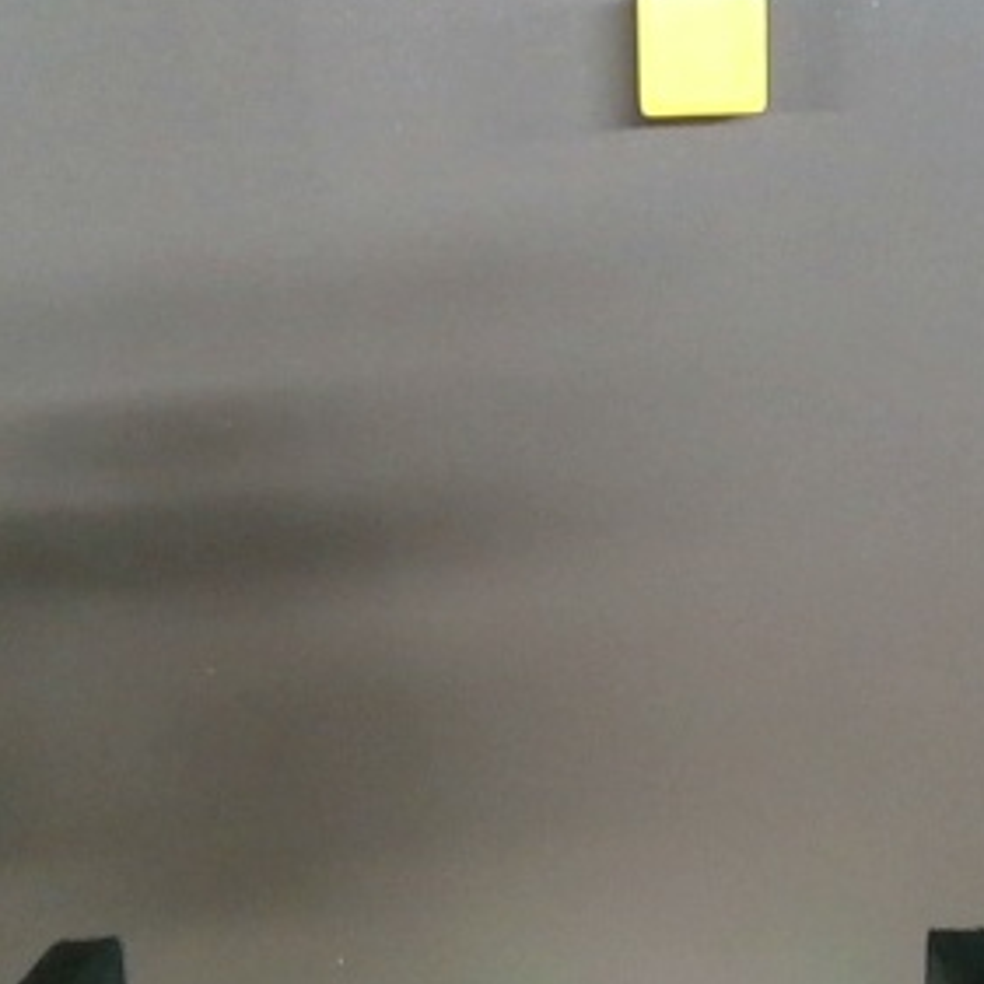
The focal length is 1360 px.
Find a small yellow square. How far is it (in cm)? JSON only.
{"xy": [698, 26], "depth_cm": 55.2}
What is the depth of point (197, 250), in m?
0.60
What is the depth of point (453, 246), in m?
0.60
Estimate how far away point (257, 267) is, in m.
0.60
